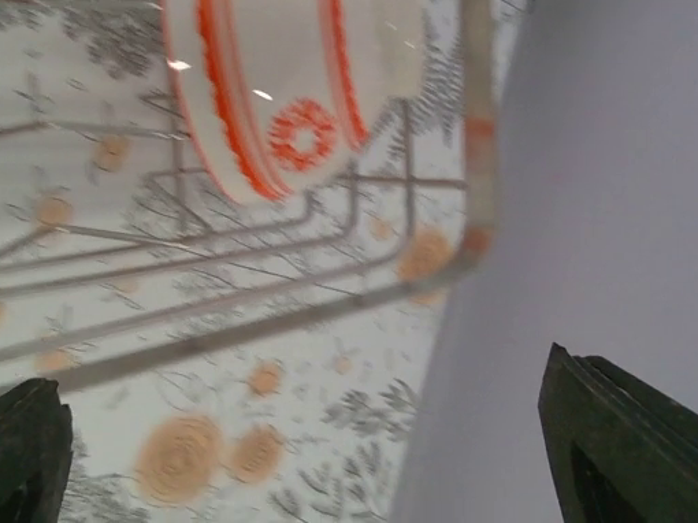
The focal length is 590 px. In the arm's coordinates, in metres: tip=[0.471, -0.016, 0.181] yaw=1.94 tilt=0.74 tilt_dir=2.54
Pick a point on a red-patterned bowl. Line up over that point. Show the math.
Red-patterned bowl: at (283, 30)
Spot straight below the gripper: (54, 271)
Error right in the picture ≈ 0.032 m
Error up in the picture ≈ 0.075 m
Picture right, in the arm's axes = (cos(yaw), sin(yaw)) = (cos(1.94), sin(1.94)) = (-0.361, 0.933)
Picture up, in the arm's axes = (-sin(yaw), cos(yaw)) = (-0.933, -0.361)
Move = error right × picture right + error up × picture up = 0.032 × (-0.361, 0.933) + 0.075 × (-0.933, -0.361) = (-0.082, 0.003) m
Goal = tip + move = (0.471, -0.016) + (-0.082, 0.003) = (0.389, -0.013) m
Distance to move = √((-0.082)² + 0.003²) = 0.082 m
Lined up already (within 0.02 m)? 0.082 ≥ 0.02, so no
